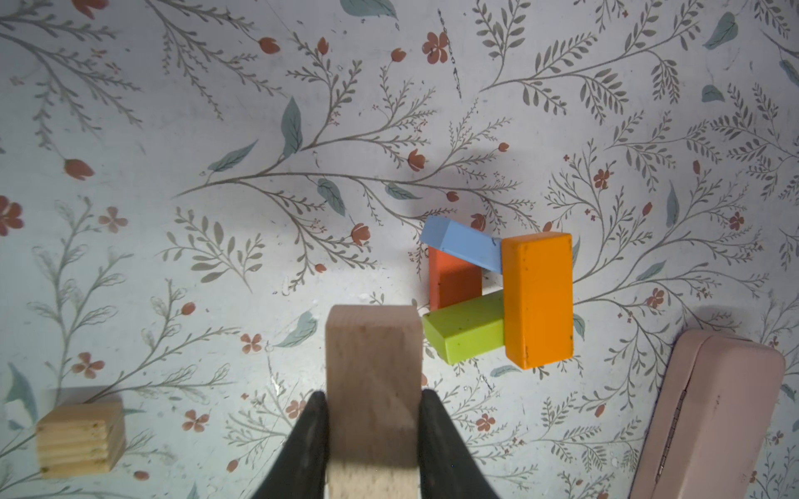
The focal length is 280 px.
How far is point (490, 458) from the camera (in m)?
0.21
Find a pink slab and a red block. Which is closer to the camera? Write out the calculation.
Pink slab: pixel (708, 419), depth ≈ 20.6 cm
Red block: pixel (453, 281), depth ≈ 16.9 cm
Depths: 16.9 < 20.6
Answer: red block
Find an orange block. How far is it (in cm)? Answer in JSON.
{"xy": [537, 297], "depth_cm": 13.0}
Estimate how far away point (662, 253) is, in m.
0.21
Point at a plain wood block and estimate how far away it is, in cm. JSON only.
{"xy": [374, 345], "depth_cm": 8.3}
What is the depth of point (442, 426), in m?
0.07
